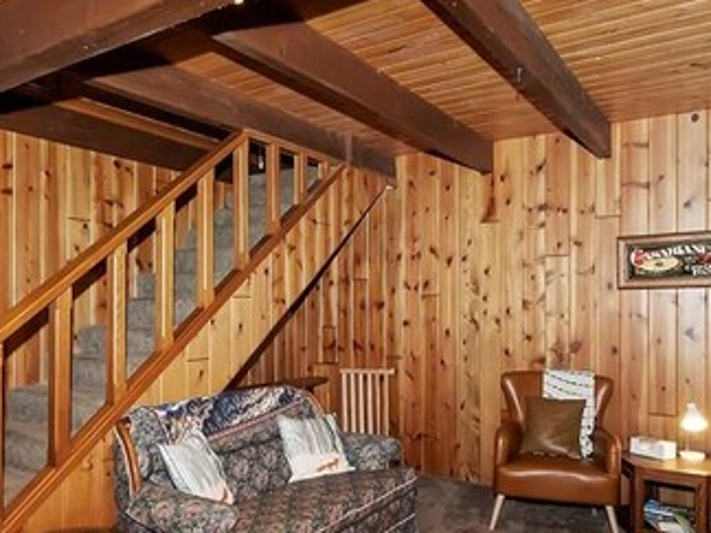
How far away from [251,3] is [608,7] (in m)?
1.39

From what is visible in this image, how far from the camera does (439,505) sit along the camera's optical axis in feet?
13.2

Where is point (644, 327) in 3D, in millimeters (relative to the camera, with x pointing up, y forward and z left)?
(-410, 3932, -1876)

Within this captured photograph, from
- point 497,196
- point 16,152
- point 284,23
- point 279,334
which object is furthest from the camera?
point 279,334

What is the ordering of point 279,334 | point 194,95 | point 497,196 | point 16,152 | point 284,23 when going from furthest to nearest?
point 279,334 → point 497,196 → point 16,152 → point 194,95 → point 284,23

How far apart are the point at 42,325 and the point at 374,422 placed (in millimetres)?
2461

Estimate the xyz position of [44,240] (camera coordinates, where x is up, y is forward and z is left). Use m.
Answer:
(0.16, 3.88, 1.99)

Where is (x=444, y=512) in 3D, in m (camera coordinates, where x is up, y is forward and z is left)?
(-1.63, 3.90, -0.58)

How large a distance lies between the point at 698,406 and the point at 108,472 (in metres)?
3.40

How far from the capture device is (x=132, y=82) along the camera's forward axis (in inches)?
115

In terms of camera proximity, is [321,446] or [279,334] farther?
[279,334]

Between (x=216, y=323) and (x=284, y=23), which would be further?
(x=216, y=323)

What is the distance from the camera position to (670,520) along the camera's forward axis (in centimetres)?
337

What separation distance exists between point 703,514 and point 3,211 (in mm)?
4332

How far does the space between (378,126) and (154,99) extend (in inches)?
56.5

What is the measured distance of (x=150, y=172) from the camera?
466cm

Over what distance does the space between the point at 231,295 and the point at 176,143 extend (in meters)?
1.64

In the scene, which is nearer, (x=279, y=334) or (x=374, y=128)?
(x=374, y=128)

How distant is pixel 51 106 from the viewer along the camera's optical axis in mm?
3618

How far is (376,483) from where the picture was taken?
10.0 feet

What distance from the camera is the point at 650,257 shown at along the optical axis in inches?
154

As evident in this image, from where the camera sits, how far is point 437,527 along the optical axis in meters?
3.62

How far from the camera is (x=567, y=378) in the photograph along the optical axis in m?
3.93
